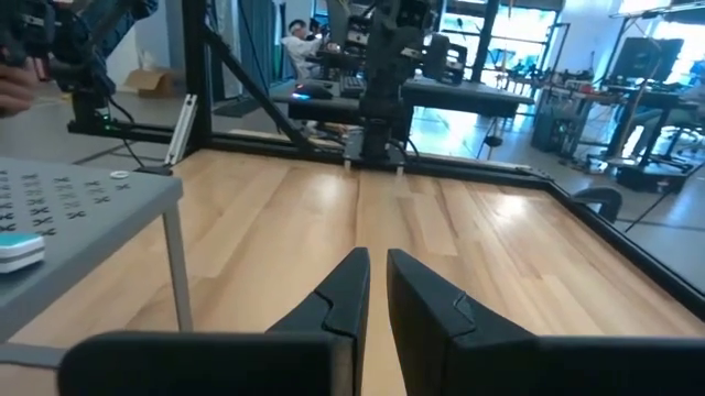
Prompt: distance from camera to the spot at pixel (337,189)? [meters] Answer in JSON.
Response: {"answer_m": 0.62}

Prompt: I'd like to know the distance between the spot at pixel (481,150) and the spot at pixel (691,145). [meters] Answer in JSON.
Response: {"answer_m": 4.10}

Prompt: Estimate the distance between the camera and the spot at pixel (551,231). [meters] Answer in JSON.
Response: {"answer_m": 0.56}

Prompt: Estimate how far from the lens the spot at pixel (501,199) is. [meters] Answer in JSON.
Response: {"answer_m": 0.66}

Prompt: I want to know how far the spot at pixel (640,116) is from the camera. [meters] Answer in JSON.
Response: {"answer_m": 3.73}

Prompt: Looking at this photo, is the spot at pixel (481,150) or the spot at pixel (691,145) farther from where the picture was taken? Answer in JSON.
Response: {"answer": "spot at pixel (691,145)"}

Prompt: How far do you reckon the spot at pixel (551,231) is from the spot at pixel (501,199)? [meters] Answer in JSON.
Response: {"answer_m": 0.12}

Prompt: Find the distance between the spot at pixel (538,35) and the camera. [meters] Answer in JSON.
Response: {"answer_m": 4.15}

